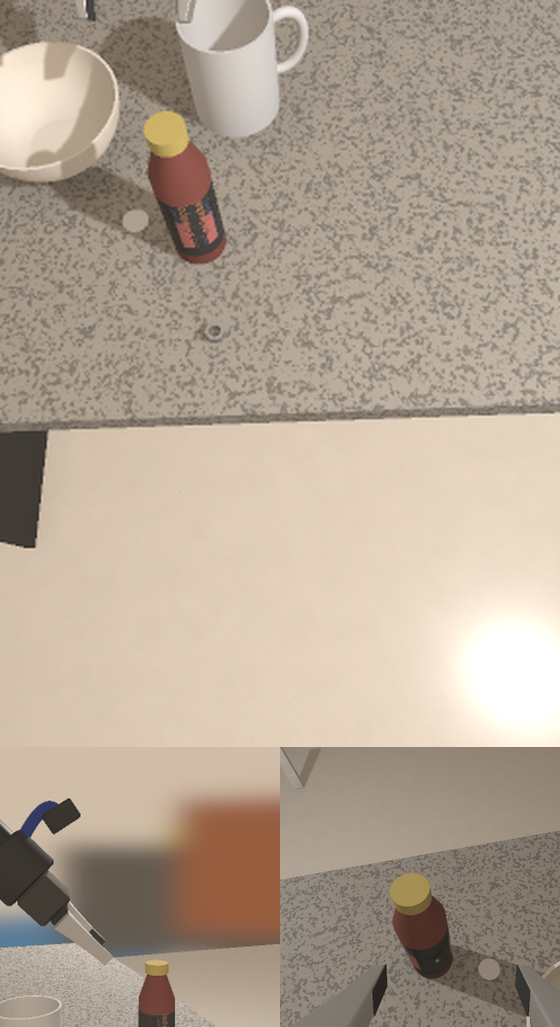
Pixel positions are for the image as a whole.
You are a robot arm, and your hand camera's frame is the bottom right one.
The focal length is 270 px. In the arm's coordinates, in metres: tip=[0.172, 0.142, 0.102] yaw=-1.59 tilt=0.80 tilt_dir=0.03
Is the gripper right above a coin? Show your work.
Coin: pixel (489, 969)
Spot straight below the gripper: (461, 1024)
Error right in the image ≈ 0.033 m
Error up in the image ≈ 0.057 m
Image right, in the arm's axes = (cos(yaw), sin(yaw)) = (cos(-1.59), sin(-1.59)) = (-0.019, -1.000)
Image up, in the arm's axes = (-sin(yaw), cos(yaw)) = (1.000, -0.019)
Move = error right × image right + error up × image up = 0.033 × (-0.019, -1.000) + 0.057 × (1.000, -0.019) = (0.056, -0.034) m
Target = tip + move = (0.172, 0.142) + (0.056, -0.034) = (0.228, 0.108) m
Length of the move = √(0.056² + (-0.034)²) = 0.066 m
Lined up (within 0.02 m)? 0.066 ≥ 0.02, so no
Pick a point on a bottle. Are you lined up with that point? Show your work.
Bottle: pixel (421, 925)
Spot straight below the gripper: (461, 1024)
Error right in the image ≈ -0.028 m
Error up in the image ≈ 0.054 m
Image right, in the arm's axes = (cos(yaw), sin(yaw)) = (cos(-1.59), sin(-1.59)) = (-0.019, -1.000)
Image up, in the arm's axes = (-sin(yaw), cos(yaw)) = (1.000, -0.019)
Move = error right × image right + error up × image up = -0.028 × (-0.019, -1.000) + 0.054 × (1.000, -0.019) = (0.055, 0.027) m
Target = tip + move = (0.172, 0.142) + (0.055, 0.027) = (0.227, 0.169) m
Length of the move = √(0.055² + 0.027²) = 0.061 m
Lined up (within 0.02 m)? 0.061 ≥ 0.02, so no
